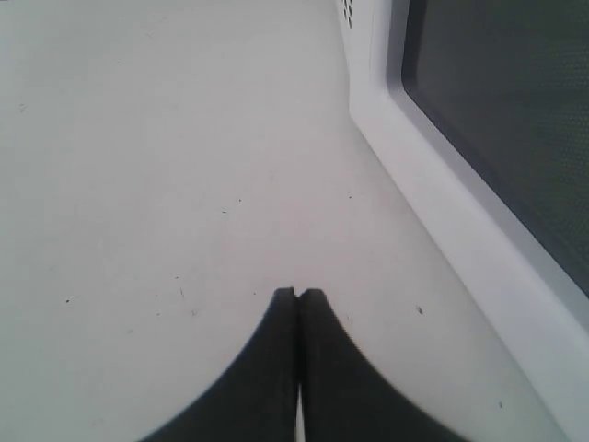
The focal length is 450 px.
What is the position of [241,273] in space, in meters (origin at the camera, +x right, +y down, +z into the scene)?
(-0.031, 0.043, 0.268)

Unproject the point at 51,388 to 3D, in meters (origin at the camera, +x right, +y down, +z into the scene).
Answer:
(-0.118, 0.091, 0.222)

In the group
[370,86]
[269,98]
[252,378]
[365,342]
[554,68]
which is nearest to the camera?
[252,378]

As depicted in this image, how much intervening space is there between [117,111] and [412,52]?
0.26 metres

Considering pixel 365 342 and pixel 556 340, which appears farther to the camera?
pixel 365 342

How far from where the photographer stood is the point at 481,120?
21.8 centimetres

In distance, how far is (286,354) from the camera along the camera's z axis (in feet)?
0.28

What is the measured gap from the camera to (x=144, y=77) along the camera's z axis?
0.43 metres

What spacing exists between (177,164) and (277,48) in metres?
0.19

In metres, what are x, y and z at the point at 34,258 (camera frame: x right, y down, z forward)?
(-0.161, 0.036, 0.284)

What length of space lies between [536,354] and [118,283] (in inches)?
8.69

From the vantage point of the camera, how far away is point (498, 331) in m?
0.23

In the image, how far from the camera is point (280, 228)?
293mm

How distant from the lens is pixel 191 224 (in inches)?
11.81

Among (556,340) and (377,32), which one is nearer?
(556,340)

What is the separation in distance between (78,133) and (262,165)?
16.3 centimetres

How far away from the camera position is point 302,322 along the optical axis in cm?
9.6

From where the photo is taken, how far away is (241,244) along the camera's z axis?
0.28 meters

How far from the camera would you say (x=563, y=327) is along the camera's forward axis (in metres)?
0.18

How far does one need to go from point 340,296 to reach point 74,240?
0.572 ft

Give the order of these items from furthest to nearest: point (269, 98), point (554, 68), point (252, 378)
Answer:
point (269, 98), point (554, 68), point (252, 378)

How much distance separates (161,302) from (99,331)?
34mm
